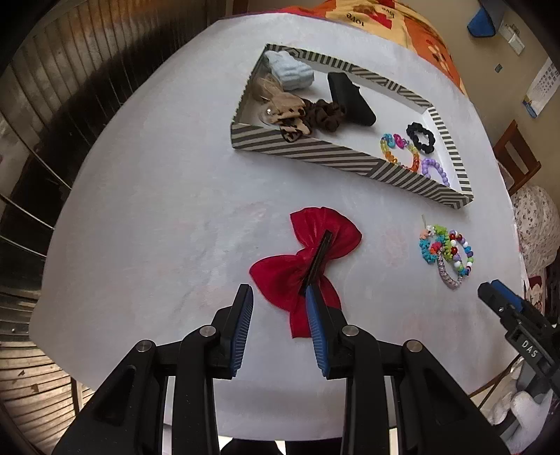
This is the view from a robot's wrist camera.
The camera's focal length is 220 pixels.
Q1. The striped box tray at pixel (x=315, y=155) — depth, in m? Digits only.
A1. 0.200

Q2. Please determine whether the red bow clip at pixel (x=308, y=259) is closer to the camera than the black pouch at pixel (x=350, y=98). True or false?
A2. true

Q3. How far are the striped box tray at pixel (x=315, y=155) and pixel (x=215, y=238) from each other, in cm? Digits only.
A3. 12.3

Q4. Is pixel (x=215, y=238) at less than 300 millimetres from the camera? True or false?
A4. true

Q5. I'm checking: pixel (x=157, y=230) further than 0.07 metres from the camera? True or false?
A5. true

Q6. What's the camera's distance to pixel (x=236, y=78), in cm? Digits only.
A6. 24.7

